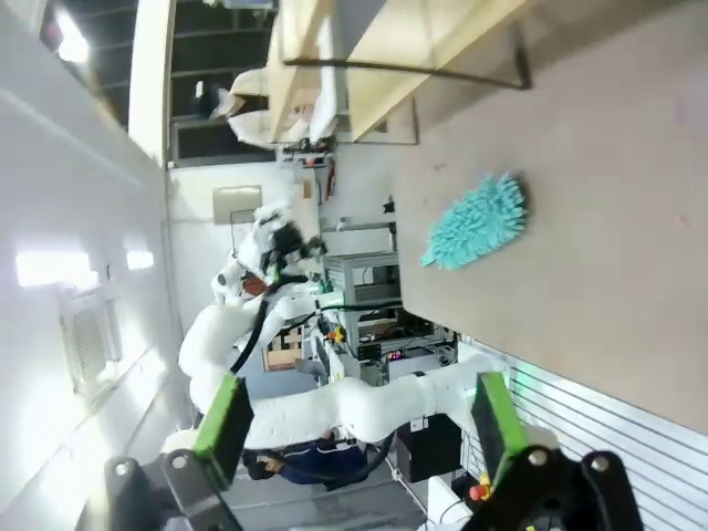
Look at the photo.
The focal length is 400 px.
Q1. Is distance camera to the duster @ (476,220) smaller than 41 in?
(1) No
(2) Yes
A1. 2

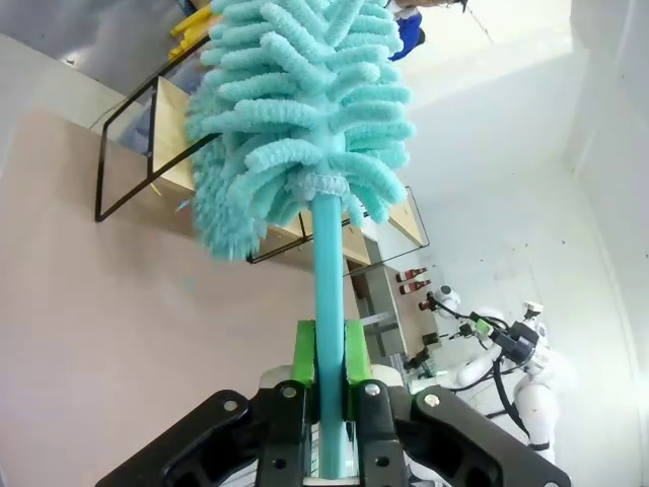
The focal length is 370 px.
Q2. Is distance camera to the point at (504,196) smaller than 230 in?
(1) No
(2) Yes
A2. 2

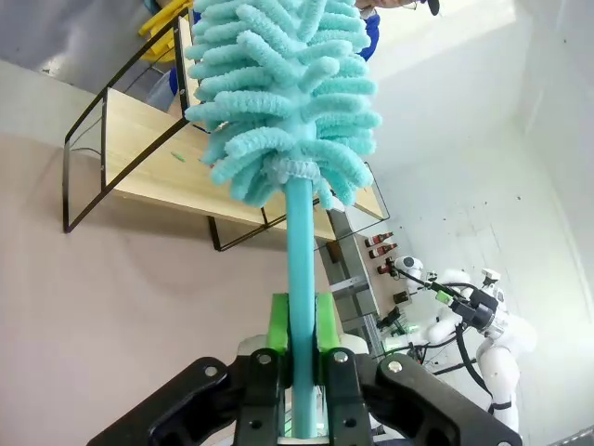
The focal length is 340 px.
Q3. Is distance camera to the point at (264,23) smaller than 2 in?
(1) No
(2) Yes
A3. 1

